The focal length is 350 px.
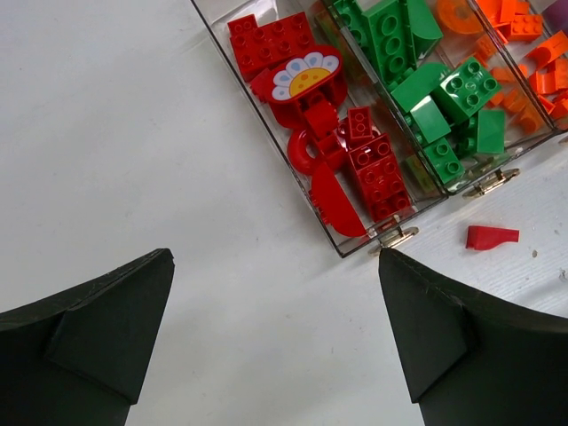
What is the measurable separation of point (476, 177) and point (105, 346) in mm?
227

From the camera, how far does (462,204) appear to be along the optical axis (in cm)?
28.3

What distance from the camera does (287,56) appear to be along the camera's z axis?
0.27m

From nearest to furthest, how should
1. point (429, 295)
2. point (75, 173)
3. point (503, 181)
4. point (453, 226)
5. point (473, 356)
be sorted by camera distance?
point (473, 356), point (429, 295), point (503, 181), point (453, 226), point (75, 173)

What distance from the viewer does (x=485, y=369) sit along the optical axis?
2.75 inches

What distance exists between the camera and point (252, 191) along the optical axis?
0.29 metres

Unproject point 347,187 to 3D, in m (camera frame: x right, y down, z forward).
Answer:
(0.050, -0.025, 0.287)

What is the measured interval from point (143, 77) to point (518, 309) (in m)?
0.32

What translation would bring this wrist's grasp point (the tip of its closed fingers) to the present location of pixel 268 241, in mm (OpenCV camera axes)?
(-9, 4, 144)

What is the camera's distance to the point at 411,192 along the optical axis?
0.28m

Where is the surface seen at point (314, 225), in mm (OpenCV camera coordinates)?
(23, 7, 291)

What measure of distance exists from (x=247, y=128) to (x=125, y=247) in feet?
0.48

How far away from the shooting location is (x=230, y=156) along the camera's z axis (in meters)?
0.30

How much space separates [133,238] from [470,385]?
0.936ft

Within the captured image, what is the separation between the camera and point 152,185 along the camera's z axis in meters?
0.30

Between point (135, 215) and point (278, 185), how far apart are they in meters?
0.13

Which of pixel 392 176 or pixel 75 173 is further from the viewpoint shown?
pixel 75 173

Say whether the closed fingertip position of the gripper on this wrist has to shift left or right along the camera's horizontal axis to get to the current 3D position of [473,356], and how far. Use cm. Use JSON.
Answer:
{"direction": "right", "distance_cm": 4.7}

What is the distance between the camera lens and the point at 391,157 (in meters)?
0.26

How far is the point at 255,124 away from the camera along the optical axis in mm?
296

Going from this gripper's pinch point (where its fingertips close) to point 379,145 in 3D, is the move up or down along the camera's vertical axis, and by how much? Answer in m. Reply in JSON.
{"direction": "up", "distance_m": 0.068}

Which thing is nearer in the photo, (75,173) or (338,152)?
(338,152)

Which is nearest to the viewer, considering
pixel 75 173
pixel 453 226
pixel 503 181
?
pixel 503 181

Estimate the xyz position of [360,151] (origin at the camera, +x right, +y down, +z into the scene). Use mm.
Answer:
(53, -48, 250)

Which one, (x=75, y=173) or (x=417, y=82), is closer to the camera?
(x=417, y=82)

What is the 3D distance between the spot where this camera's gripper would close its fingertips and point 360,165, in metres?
0.13

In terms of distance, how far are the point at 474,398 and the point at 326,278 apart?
0.21m
